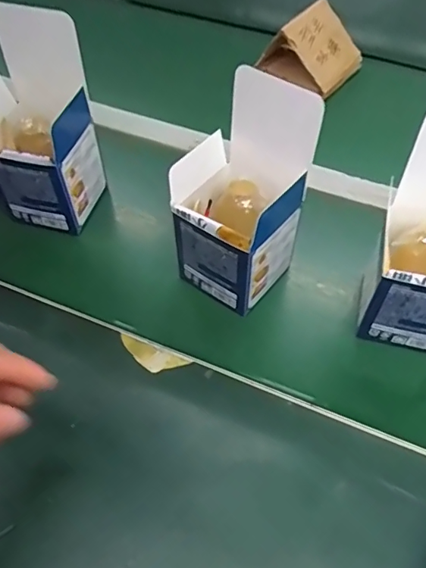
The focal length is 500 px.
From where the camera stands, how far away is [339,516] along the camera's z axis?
36.1cm

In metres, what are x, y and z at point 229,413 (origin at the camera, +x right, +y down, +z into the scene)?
(0.014, 0.111, 0.414)

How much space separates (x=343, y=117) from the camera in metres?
0.751

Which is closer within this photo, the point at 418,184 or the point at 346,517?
the point at 346,517

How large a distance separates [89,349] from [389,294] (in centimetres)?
25.7

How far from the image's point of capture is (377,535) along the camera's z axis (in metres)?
0.352

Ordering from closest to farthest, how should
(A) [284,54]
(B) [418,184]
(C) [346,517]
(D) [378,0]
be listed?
1. (C) [346,517]
2. (B) [418,184]
3. (A) [284,54]
4. (D) [378,0]

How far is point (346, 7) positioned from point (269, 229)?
1.992 feet

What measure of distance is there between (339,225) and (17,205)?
0.328m

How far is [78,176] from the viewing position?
1.665ft

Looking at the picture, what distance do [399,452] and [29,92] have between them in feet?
1.565

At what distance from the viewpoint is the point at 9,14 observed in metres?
0.441

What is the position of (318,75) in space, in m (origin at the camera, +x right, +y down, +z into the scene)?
(0.139, -0.272, 0.668)

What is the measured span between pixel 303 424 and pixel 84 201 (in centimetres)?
32.0

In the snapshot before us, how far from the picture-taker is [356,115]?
0.753 m

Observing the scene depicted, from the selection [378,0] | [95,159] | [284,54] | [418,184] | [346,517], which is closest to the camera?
[346,517]

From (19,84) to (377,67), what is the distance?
1.592ft

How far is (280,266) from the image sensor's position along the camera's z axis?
47.5cm

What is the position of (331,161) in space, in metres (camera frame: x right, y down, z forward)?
(0.186, -0.191, 0.789)

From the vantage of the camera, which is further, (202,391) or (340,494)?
(202,391)

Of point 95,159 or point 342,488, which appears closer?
point 342,488

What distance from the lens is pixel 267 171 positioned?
0.439 meters

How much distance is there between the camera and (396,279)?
0.384 meters
